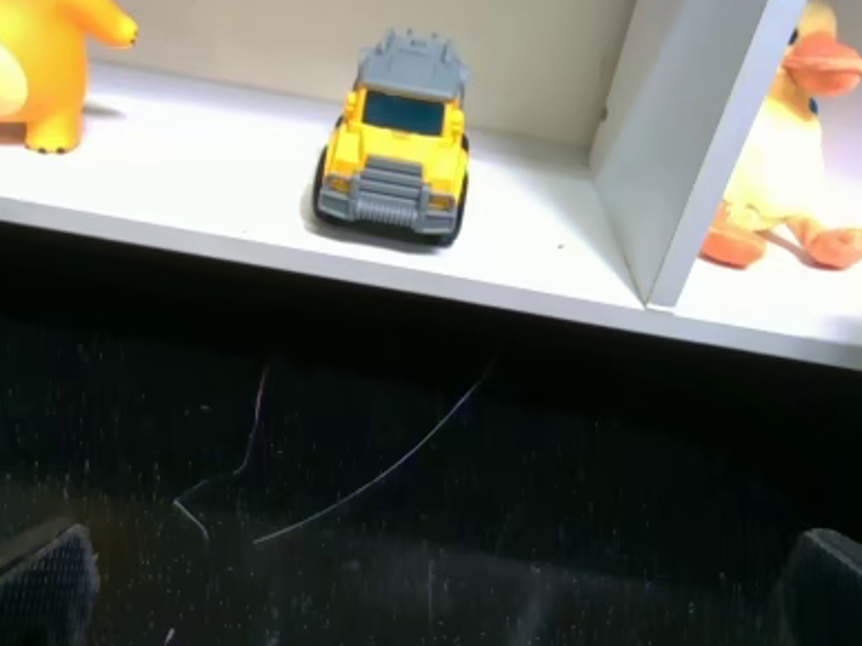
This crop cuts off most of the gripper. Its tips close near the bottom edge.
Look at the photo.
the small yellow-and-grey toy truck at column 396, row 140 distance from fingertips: 0.22 meters
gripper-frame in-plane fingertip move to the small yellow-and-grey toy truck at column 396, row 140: left by 0.01 meters, up by 0.02 meters
